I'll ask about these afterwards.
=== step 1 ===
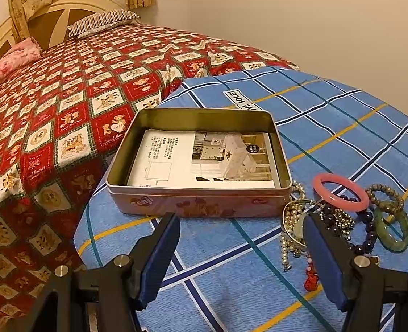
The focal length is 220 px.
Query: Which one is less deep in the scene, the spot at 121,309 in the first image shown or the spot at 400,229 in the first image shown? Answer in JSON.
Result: {"estimate": "spot at 121,309 in the first image shown"}
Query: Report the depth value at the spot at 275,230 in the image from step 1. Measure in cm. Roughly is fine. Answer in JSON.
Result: {"estimate_cm": 23}
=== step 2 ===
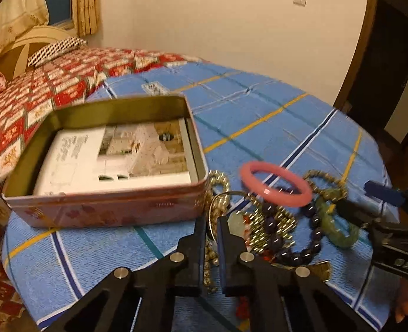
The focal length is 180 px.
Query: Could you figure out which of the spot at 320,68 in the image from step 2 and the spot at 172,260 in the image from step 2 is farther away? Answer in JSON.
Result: {"estimate": "spot at 320,68 in the image from step 2"}
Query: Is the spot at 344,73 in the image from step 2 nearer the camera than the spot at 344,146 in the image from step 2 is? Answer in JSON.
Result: {"estimate": false}
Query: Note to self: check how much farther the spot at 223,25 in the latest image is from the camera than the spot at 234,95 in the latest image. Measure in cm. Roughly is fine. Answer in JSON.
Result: {"estimate_cm": 79}
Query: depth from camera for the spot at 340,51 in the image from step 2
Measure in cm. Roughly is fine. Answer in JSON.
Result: {"estimate_cm": 72}
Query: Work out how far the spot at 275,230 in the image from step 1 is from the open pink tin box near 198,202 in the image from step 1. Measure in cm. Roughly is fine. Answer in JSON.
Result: {"estimate_cm": 9}
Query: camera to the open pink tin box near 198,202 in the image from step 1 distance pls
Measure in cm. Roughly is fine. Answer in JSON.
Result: {"estimate_cm": 22}
